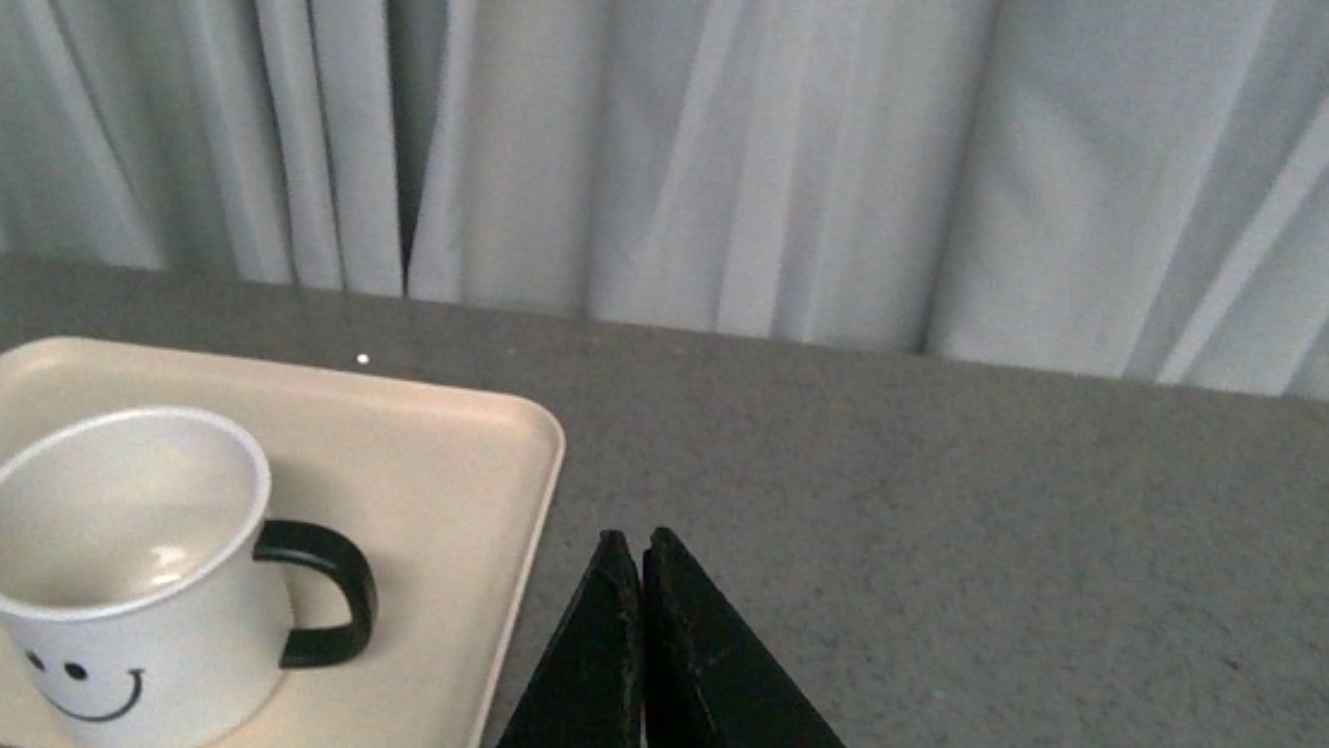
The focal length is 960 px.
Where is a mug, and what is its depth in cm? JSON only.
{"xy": [121, 550], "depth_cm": 36.2}
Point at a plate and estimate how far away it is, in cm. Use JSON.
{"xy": [435, 475], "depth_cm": 44.8}
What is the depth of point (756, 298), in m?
0.520
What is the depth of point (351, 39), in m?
0.482
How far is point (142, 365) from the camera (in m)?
0.520
